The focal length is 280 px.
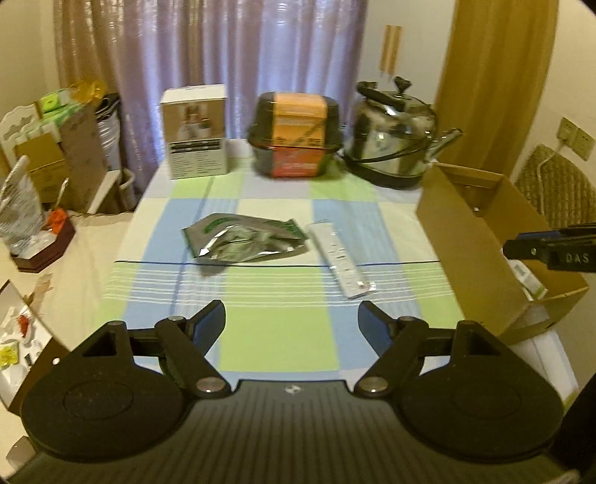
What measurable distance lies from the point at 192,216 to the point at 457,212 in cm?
46.4

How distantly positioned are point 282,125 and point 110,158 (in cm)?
120.6

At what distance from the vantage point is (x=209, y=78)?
1261mm

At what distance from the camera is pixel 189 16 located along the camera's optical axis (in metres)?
0.978

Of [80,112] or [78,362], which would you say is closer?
[78,362]

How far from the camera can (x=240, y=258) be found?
41.9cm

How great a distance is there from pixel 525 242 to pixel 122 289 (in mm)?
493

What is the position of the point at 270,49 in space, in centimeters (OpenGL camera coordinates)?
(-11.7, 100.7, -123.0)

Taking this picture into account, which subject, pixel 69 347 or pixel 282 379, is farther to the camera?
pixel 69 347

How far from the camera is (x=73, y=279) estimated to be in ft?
2.131

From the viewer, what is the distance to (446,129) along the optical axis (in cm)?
74.4

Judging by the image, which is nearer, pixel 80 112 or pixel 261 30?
pixel 80 112

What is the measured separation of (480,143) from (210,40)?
1322mm

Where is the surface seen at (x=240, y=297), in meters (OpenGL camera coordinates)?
(-0.074, -0.081, -0.379)

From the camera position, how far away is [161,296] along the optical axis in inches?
14.30

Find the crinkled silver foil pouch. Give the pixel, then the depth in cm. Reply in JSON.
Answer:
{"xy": [242, 242], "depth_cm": 40.6}

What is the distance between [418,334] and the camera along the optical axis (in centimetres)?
8.4

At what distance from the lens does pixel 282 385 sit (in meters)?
0.060
